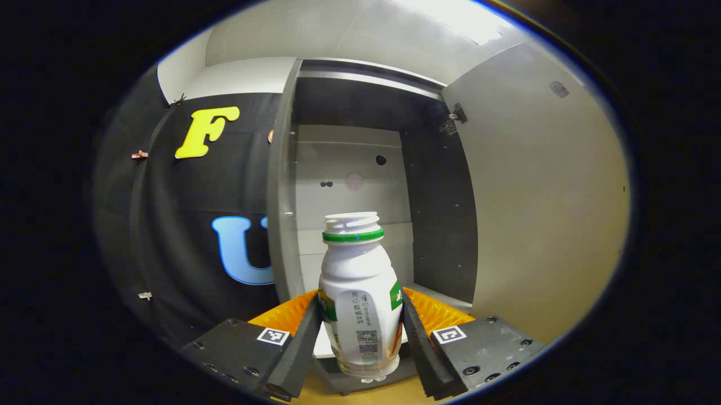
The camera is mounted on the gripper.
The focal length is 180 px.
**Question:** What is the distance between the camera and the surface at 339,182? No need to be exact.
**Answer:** approx. 0.52 meters

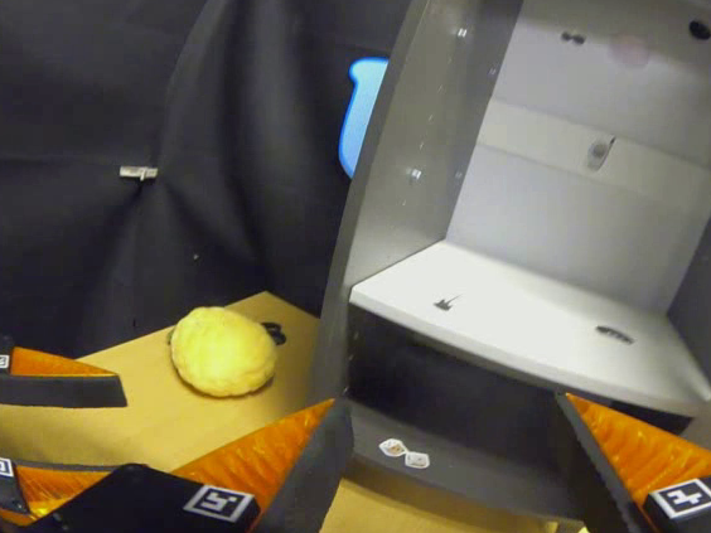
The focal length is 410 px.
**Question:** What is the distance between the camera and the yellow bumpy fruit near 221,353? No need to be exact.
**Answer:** approx. 0.58 meters

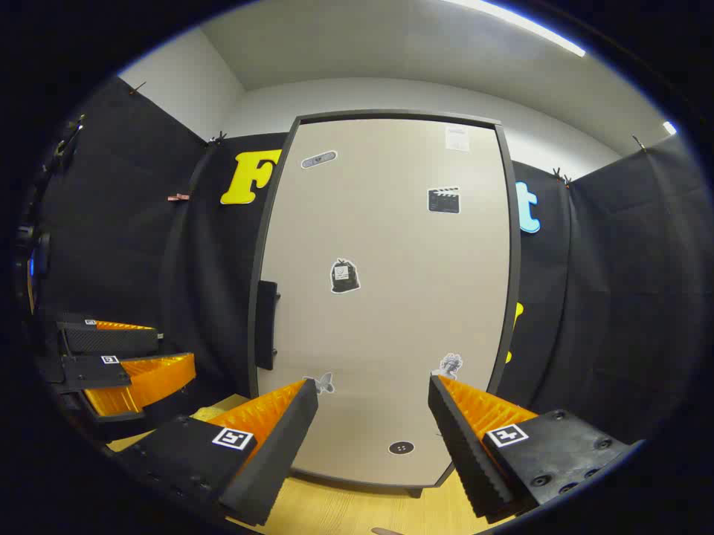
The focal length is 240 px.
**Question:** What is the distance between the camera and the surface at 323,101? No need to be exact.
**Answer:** approx. 1.09 meters

